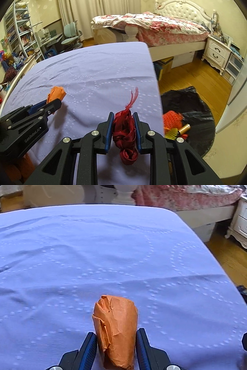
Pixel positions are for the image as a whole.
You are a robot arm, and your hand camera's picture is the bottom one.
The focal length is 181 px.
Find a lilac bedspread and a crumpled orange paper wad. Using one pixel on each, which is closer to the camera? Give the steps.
Lilac bedspread: at (25, 276), depth: about 20.0 cm
Crumpled orange paper wad: at (116, 331), depth: about 11.0 cm
Compare the depths: 11.0 < 20.0
Closer: crumpled orange paper wad
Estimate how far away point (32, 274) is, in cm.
20.3
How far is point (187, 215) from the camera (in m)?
0.998
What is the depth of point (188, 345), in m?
0.151
